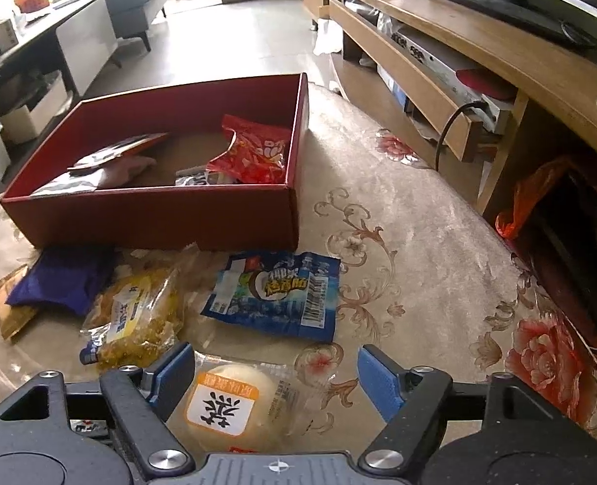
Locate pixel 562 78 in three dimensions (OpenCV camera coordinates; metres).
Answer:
(0.274, -0.174, 0.277)

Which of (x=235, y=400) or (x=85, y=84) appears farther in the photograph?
(x=85, y=84)

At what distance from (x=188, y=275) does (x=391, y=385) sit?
0.692 feet

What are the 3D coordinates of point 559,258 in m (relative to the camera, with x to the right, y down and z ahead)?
(0.306, 0.013, 0.350)

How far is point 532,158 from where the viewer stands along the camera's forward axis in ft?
1.140

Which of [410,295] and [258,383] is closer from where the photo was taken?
[258,383]

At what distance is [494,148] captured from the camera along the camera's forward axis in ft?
1.253

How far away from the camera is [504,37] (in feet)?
1.170

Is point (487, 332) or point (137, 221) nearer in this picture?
point (487, 332)

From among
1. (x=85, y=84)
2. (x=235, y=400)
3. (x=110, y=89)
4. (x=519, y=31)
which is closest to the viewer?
(x=235, y=400)

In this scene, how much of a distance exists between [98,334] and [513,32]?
590 millimetres

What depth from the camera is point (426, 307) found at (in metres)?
0.246

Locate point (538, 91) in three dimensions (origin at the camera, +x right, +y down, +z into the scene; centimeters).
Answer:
(21.3, -13.7, 25.4)

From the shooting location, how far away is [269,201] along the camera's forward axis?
9.42 inches

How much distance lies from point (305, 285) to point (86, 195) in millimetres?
178

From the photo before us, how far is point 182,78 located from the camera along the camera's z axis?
3.953 ft

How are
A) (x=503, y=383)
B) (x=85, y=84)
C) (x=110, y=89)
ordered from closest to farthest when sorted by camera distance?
(x=503, y=383), (x=85, y=84), (x=110, y=89)

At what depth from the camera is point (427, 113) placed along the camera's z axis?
16.97 inches

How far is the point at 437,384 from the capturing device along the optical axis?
0.273 feet

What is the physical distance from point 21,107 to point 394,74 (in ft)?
2.817

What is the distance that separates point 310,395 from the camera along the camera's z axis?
8.32 inches

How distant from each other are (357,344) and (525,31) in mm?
525

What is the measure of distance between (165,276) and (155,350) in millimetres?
52
